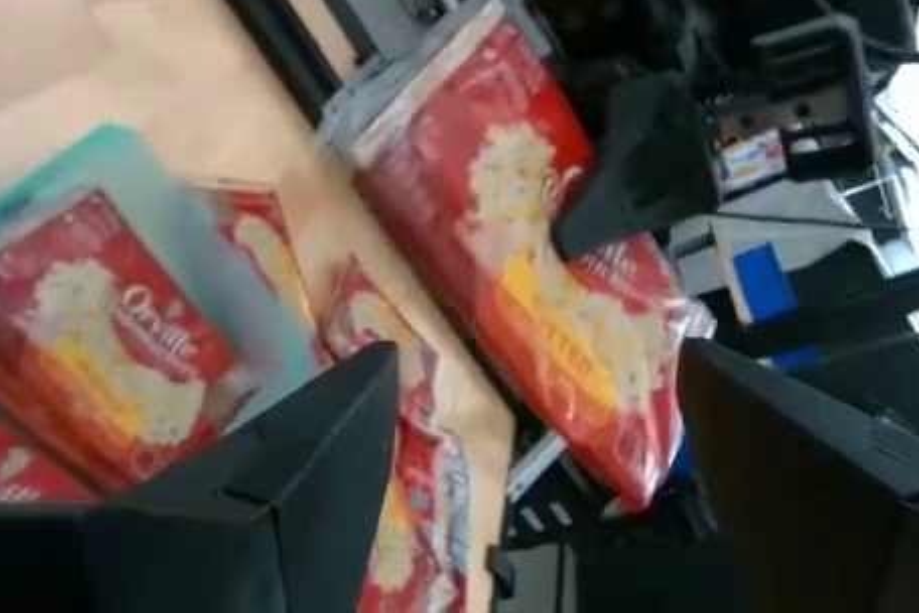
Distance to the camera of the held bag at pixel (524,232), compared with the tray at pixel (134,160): closer.
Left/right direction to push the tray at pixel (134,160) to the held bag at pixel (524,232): right.
